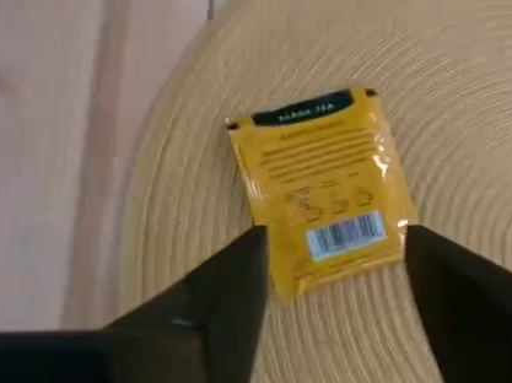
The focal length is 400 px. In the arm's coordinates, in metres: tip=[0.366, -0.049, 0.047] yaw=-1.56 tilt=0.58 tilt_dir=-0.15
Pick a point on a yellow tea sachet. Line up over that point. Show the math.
Yellow tea sachet: at (319, 188)
Spot straight below the gripper: (320, 253)
Gap right in the image: about -0.001 m
Gap up in the image: about 0.026 m
Image right, in the arm's axes = (cos(yaw), sin(yaw)) = (cos(-1.56), sin(-1.56)) = (0.011, -1.000)
Image up, in the arm's axes = (-sin(yaw), cos(yaw)) = (1.000, 0.011)
Move = gap right * image right + gap up * image up = -0.001 * (0.011, -1.000) + 0.026 * (1.000, 0.011) = (0.026, 0.001) m
New position = tip + move = (0.366, -0.049) + (0.026, 0.001) = (0.392, -0.048) m
Distance to move = sqrt(0.026^2 + 0.001^2) = 0.026 m
Lined up before the move (within 0.02 m)? 0.026 >= 0.02, so no
